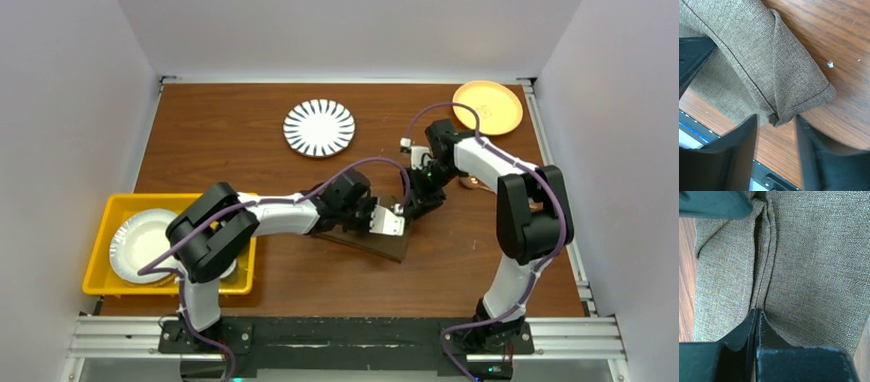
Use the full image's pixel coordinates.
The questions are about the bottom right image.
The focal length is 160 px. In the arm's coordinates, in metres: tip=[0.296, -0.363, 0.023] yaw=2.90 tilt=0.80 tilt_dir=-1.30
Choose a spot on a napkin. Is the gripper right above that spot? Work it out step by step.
Napkin: pixel (816, 262)
Where the gripper would land: (758, 313)
Offset right in the picture: about 0.051 m
Offset up in the picture: about 0.049 m
Picture right, in the arm's axes = (cos(yaw), sin(yaw)) = (cos(2.90), sin(2.90)) = (-0.971, 0.239)
Picture up, in the arm's axes = (-sin(yaw), cos(yaw)) = (-0.239, -0.971)
Move = offset right * picture right + offset up * picture up = 0.051 * (-0.971, 0.239) + 0.049 * (-0.239, -0.971) = (-0.061, -0.035) m
New position = tip + move = (0.296, -0.363) + (-0.061, -0.035) = (0.235, -0.398) m
Length of the move = sqrt((-0.061)^2 + (-0.035)^2) = 0.070 m
Lined up (within 0.02 m)? 0.070 >= 0.02, so no
